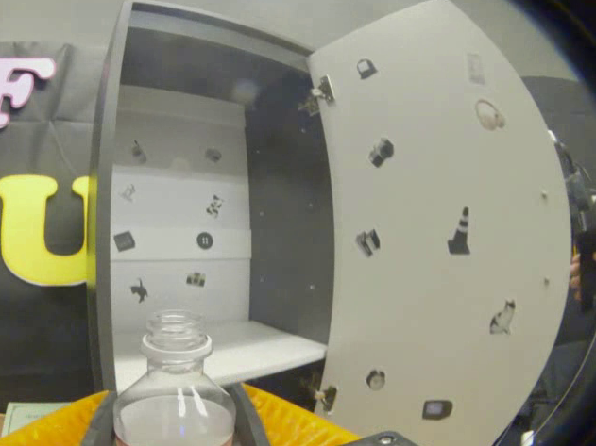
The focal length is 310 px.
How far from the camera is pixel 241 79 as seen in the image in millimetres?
597

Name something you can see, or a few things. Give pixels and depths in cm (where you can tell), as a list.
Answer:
- coaster (33,412): 32.4 cm
- cabinet door (441,227)

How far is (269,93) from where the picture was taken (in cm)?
66.3

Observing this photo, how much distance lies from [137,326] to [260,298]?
0.284 metres

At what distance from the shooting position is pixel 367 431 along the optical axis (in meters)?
0.376

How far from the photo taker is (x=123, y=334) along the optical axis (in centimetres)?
47.5

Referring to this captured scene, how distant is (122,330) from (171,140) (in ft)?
1.612

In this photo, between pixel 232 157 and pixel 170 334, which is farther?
pixel 232 157

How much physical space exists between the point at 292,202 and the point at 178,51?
1.313 ft

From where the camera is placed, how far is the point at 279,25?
148.4cm

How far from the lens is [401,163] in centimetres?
41.8

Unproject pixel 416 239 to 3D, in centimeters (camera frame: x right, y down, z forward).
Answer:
(16.8, 2.2, 39.7)

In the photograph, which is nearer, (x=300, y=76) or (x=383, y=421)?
(x=383, y=421)

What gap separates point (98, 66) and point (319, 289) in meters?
1.010

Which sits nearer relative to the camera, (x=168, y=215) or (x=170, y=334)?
(x=170, y=334)

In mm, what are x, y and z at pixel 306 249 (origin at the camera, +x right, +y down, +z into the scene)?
(17, 55, 573)

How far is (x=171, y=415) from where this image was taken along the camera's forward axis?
89mm

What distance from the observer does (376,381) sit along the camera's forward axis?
40.0 centimetres
